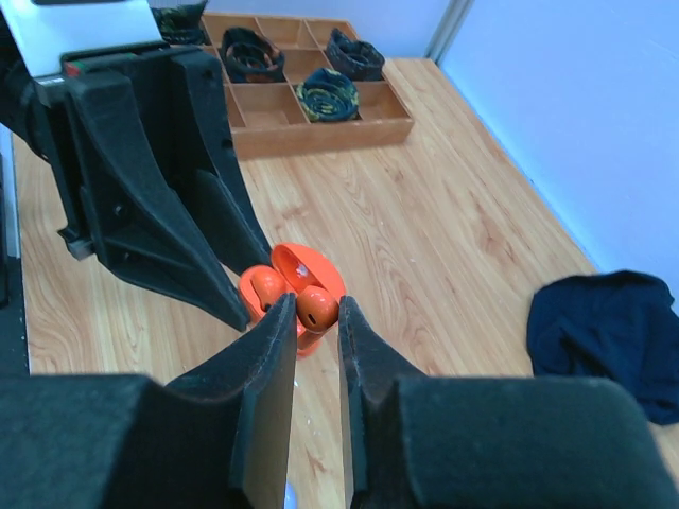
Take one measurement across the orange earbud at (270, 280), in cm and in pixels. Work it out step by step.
Actual size ~ 1.4 cm
Edge pixels: (257, 295), (278, 273)
Size in pixels = sqrt((278 - 257)**2 + (295 - 273)**2) = 30 px
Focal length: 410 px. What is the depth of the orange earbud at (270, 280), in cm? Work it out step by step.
Depth = focal length * actual size / size in pixels = 410 * 1.4 / 30 = 19.1 cm
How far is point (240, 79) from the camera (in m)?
0.555
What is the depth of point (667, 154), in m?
0.533
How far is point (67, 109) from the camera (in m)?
0.155
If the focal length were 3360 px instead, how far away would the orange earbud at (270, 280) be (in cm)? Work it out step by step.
Depth = focal length * actual size / size in pixels = 3360 * 1.4 / 30 = 156.8 cm
